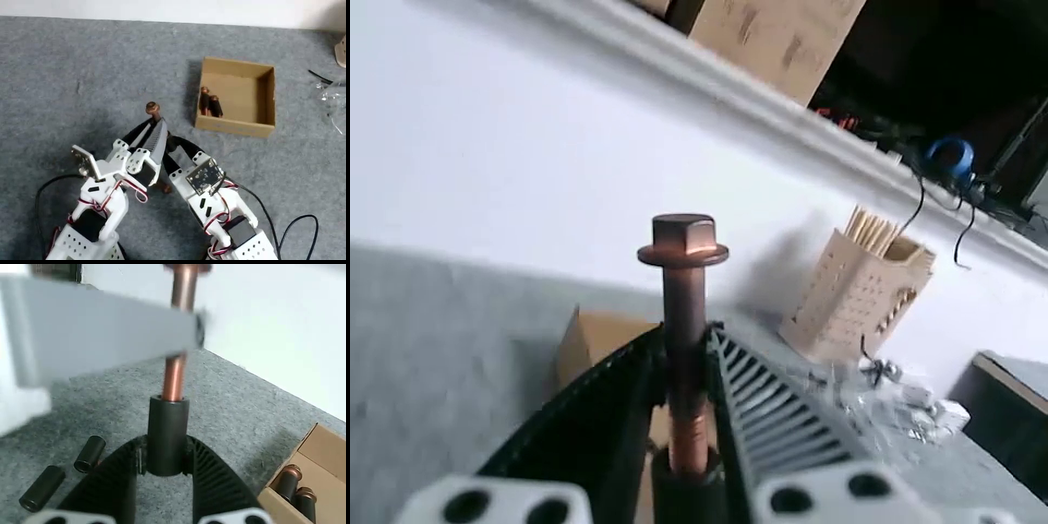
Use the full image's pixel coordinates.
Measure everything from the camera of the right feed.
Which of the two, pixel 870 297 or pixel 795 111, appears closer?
pixel 795 111

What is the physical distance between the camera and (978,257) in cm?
91.0

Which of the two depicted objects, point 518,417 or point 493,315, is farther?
point 493,315

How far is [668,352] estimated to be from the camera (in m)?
0.126

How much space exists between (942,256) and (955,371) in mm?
377

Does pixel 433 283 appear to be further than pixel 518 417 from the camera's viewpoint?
Yes

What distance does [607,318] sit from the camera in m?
0.379

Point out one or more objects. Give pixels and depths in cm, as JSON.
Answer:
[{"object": "sleeve", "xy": [682, 481], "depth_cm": 13.2}]

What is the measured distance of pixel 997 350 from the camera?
115.7cm

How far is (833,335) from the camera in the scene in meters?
0.641

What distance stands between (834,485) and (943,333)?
1021mm

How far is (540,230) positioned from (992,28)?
1.012 metres

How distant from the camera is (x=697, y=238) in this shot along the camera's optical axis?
118 mm

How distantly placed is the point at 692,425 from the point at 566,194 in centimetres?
39.1

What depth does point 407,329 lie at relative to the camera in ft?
1.121

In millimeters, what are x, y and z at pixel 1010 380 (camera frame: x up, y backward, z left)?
(-244, -1030, -648)

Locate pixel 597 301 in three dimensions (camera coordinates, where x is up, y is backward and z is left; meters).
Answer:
(-0.040, -0.509, 0.105)

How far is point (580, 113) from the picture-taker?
1.491ft
